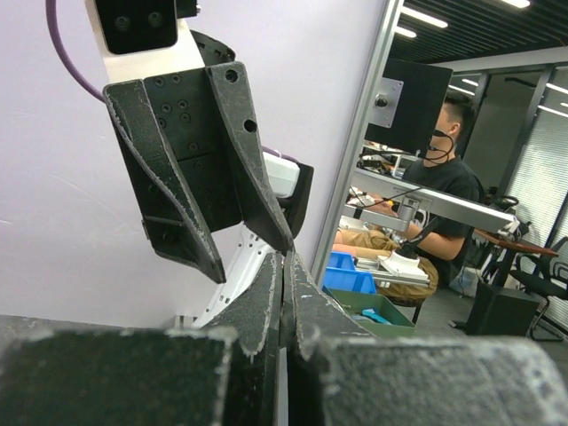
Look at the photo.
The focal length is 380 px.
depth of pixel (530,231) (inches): 163.6
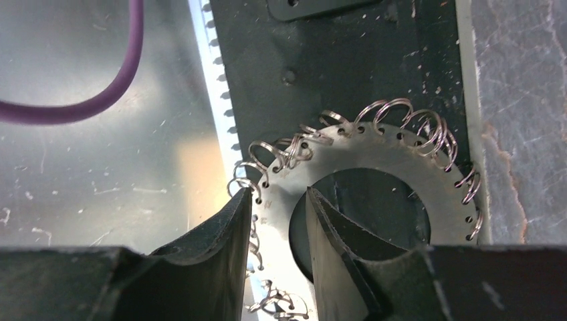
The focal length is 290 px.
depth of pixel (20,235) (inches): 8.8
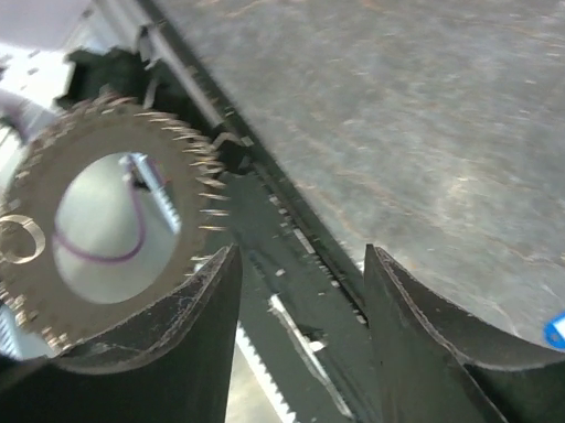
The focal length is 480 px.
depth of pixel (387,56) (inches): 17.9
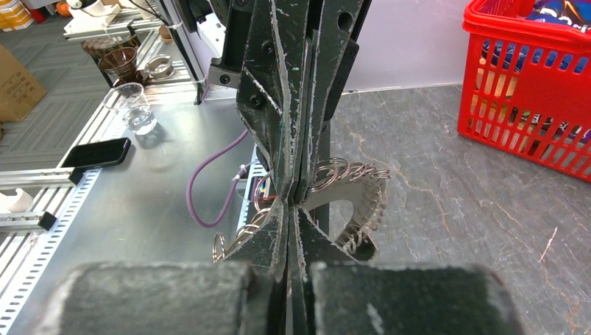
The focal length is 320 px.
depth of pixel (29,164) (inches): 78.9
